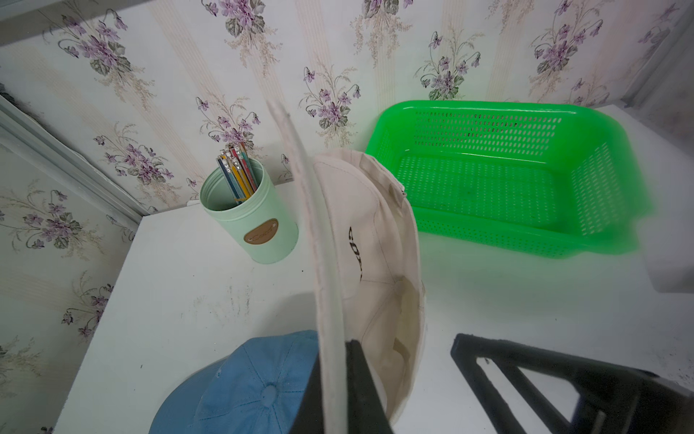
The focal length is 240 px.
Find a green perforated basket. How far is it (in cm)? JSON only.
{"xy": [517, 177], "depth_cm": 46.3}
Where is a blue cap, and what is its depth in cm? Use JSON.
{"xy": [242, 395], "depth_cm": 24.3}
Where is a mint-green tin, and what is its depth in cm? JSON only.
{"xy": [258, 223], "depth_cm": 37.4}
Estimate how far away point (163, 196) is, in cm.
60.7
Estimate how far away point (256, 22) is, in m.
0.385
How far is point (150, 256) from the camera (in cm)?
52.2
